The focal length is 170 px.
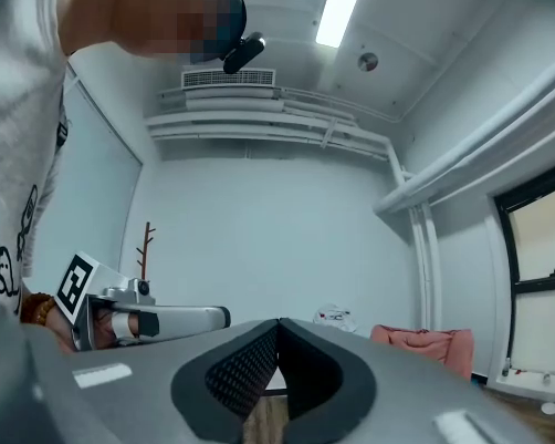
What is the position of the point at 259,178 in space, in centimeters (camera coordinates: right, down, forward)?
(-20.8, -49.4, 188.7)

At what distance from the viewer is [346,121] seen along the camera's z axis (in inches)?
65.48

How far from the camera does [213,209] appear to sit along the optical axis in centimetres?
169.9

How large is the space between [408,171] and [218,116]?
2224 mm

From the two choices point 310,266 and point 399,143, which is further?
point 399,143

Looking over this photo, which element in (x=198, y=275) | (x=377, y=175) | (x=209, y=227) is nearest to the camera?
(x=198, y=275)

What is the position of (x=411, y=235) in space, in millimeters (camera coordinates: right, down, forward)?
(1762, 137, 1817)

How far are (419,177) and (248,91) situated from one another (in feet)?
5.817

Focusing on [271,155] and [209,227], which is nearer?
[209,227]

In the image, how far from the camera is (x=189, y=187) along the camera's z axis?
1757 millimetres

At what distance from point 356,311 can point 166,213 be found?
2287 millimetres

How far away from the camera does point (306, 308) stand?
57.40 inches

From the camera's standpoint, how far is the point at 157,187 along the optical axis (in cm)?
171.6

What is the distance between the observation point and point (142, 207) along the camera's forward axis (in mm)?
1498

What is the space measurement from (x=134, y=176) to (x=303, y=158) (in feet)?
6.225

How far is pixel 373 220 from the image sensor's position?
6.176 feet

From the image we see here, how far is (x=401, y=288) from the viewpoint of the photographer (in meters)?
1.625

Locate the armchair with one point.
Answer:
(428, 346)
